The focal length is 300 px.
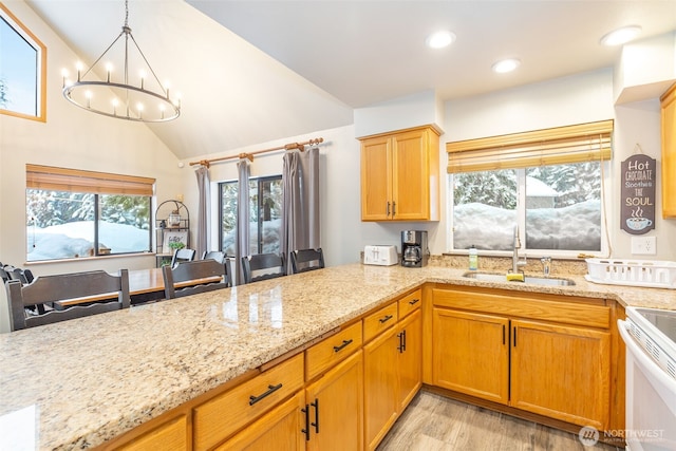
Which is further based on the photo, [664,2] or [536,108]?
[536,108]

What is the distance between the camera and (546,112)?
241 centimetres

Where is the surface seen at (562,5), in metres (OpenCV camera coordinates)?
(1.16, -1.13, 1.57)

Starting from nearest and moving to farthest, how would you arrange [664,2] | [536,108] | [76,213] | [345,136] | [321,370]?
[321,370] → [664,2] → [536,108] → [345,136] → [76,213]

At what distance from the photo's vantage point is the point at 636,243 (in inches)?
82.6

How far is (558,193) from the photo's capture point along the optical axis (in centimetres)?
247

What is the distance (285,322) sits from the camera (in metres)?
1.23

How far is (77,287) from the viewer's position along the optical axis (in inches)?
53.9

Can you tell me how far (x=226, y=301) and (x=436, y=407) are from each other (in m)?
1.68

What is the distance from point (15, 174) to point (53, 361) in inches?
164

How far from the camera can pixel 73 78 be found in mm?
4305

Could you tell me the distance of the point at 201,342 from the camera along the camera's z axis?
1030mm

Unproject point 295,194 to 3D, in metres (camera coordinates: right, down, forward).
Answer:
(-0.51, -0.36, 3.60)

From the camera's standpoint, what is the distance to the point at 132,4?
3.14 meters

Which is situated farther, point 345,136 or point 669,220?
point 345,136

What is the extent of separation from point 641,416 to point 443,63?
2220 mm

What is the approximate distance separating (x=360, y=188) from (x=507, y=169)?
4.24 ft

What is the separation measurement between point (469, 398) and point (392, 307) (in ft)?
3.39

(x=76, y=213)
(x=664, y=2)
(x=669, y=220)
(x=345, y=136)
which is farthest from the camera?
(x=76, y=213)

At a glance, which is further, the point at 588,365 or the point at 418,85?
the point at 418,85

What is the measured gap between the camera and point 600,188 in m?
2.29

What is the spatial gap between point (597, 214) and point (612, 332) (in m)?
0.99

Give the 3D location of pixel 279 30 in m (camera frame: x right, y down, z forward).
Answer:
(-0.34, -1.13, 1.77)
